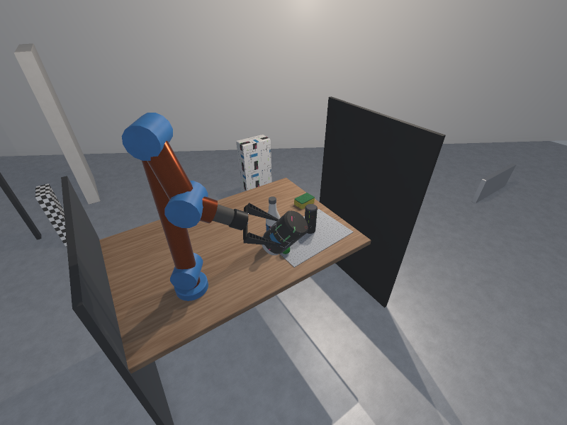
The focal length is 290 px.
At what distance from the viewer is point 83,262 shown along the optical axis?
2.640ft

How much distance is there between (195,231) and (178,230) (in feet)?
1.546

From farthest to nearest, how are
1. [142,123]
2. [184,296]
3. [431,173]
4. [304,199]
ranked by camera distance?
1. [304,199]
2. [431,173]
3. [184,296]
4. [142,123]

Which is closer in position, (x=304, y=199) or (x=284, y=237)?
(x=284, y=237)

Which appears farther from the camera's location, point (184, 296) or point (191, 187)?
point (184, 296)

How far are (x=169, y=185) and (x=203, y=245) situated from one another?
57.5 cm

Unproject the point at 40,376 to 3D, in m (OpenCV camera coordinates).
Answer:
(-1.257, 0.850, 1.491)

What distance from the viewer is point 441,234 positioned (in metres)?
2.382

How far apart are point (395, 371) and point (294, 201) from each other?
103.5 centimetres

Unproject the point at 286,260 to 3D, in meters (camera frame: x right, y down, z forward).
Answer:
(0.013, 0.195, 1.172)

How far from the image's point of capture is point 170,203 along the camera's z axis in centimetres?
70.2

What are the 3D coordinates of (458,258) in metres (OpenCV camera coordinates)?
(1.320, 0.344, 2.166)

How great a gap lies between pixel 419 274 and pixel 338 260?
1144 mm

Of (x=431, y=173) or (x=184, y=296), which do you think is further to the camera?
(x=431, y=173)

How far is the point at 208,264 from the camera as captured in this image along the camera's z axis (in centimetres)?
115.6

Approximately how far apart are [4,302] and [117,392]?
110.7 cm

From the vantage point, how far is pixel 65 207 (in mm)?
931

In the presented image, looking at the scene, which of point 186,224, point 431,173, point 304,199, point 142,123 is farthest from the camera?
point 304,199

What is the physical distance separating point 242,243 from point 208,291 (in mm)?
275

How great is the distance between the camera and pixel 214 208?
763mm

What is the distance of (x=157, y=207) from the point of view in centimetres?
81.0

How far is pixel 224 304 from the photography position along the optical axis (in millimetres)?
1003

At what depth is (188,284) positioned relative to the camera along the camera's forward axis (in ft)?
3.198
